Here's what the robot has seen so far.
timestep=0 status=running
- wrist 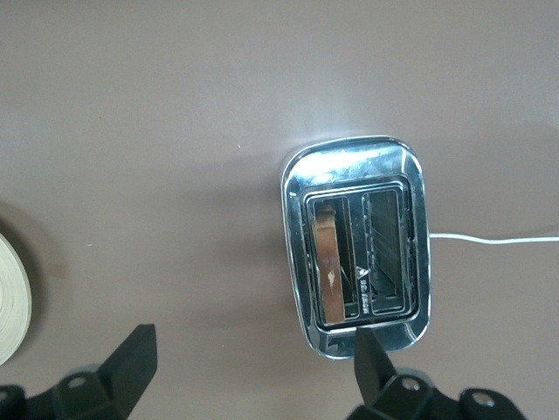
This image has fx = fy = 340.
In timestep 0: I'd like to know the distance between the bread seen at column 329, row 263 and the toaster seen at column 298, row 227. 62 millimeters.
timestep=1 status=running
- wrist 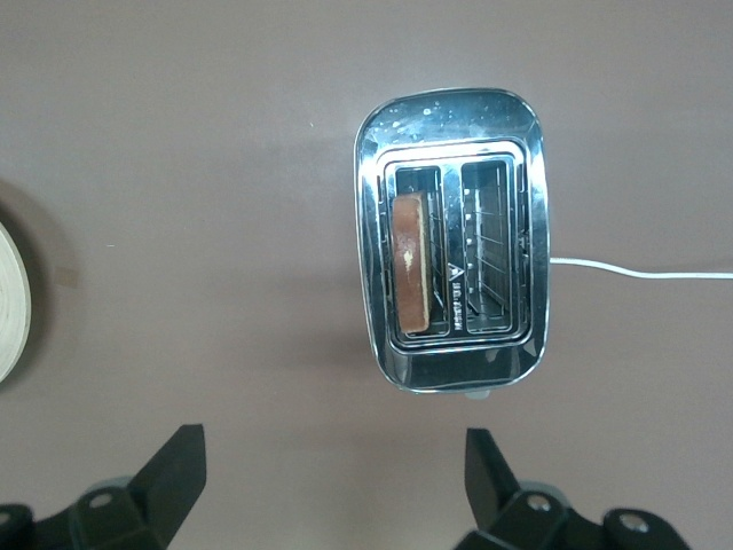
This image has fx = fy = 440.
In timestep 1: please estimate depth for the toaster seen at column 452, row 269 365 millimeters.
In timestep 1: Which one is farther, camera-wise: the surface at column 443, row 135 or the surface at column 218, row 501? The surface at column 218, row 501.
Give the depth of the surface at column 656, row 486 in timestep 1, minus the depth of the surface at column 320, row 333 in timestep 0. 206 millimeters.
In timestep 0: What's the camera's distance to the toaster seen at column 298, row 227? 365 millimeters.
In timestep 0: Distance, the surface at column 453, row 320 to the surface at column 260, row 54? 546 millimeters.
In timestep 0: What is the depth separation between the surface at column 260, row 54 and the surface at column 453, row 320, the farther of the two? 84 millimeters.
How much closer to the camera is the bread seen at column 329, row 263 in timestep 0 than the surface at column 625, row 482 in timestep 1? 272 millimeters.
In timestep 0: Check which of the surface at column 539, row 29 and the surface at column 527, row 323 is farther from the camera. The surface at column 527, row 323.
